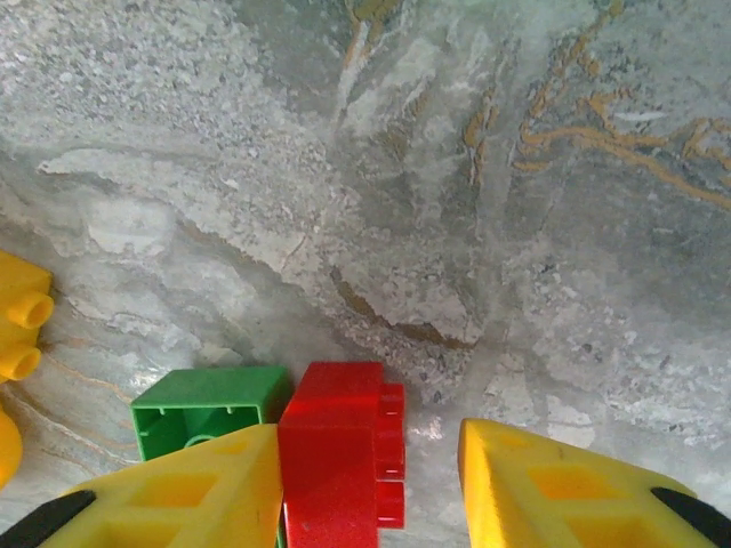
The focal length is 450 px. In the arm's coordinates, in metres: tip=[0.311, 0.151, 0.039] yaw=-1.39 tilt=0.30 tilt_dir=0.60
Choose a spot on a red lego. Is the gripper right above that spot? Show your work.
Red lego: pixel (337, 451)
Going straight down, the gripper lands at: (372, 443)
Offset right in the picture ≈ -0.006 m
Offset up in the picture ≈ 0.001 m
Picture right, in the arm's axes = (cos(yaw), sin(yaw)) = (cos(-1.39), sin(-1.39)) = (0.180, -0.984)
Picture up, in the arm's axes = (-sin(yaw), cos(yaw)) = (0.984, 0.180)
Move = offset right * picture right + offset up * picture up = -0.006 * (0.180, -0.984) + 0.001 * (0.984, 0.180) = (0.000, 0.006) m
Goal = tip + move = (0.311, 0.151) + (0.000, 0.006) = (0.311, 0.157) m
Length of the move = sqrt(0.000^2 + 0.006^2) = 0.006 m
Lined up (within 0.02 m)? 0.006 < 0.02, so yes
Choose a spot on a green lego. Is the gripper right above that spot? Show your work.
Green lego: pixel (206, 405)
Going straight down, the gripper lands at: (372, 443)
Offset right in the picture ≈ -0.039 m
Offset up in the picture ≈ 0.005 m
Picture right, in the arm's axes = (cos(yaw), sin(yaw)) = (cos(-1.39), sin(-1.39)) = (0.180, -0.984)
Picture up, in the arm's axes = (-sin(yaw), cos(yaw)) = (0.984, 0.180)
Move = offset right * picture right + offset up * picture up = -0.039 * (0.180, -0.984) + 0.005 * (0.984, 0.180) = (-0.002, 0.039) m
Goal = tip + move = (0.311, 0.151) + (-0.002, 0.039) = (0.309, 0.190) m
Length of the move = sqrt((-0.002)^2 + 0.039^2) = 0.039 m
Lined up (within 0.02 m)? 0.039 >= 0.02, so no
